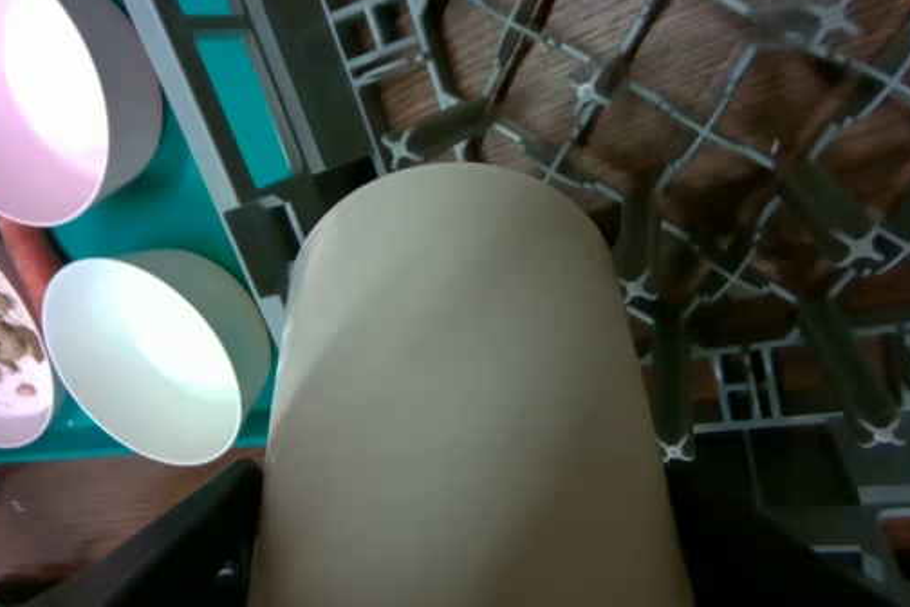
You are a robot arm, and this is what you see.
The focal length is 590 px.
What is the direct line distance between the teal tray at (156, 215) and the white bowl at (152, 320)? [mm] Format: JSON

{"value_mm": 61}

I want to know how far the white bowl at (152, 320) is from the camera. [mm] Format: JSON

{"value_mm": 329}

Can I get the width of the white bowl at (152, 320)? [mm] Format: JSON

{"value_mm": 120}

